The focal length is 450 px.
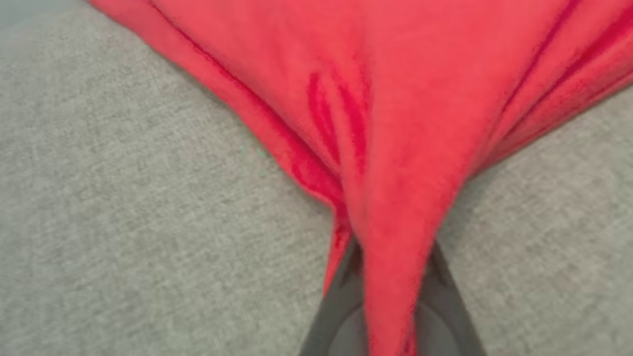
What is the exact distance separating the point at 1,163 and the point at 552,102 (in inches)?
5.62

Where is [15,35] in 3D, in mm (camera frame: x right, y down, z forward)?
(-104, -50, 168)

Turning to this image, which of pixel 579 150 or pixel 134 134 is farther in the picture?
pixel 134 134

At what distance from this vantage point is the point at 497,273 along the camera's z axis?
0.081 meters

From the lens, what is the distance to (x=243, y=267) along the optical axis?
0.308ft

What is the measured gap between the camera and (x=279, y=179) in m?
0.106

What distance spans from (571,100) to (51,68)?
0.152m

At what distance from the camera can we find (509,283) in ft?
0.262

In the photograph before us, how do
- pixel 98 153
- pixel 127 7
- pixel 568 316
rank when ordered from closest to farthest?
pixel 568 316 → pixel 98 153 → pixel 127 7

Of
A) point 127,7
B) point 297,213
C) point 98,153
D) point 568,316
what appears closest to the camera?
point 568,316

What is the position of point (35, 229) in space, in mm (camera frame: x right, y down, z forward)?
(-66, 12, 112)

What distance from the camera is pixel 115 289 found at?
0.320 ft

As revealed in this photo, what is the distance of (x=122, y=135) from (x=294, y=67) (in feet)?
0.160

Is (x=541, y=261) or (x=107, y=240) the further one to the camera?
(x=107, y=240)

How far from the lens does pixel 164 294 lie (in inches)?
3.72

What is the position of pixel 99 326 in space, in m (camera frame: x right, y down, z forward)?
(-0.043, 0.030, 0.094)

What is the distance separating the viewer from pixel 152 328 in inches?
3.57

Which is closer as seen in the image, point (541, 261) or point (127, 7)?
point (541, 261)

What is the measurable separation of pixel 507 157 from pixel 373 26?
0.052 metres

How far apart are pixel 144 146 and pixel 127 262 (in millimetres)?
33

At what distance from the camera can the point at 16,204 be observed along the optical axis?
0.118m

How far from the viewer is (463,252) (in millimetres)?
85

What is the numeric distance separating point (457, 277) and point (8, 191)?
0.371 feet
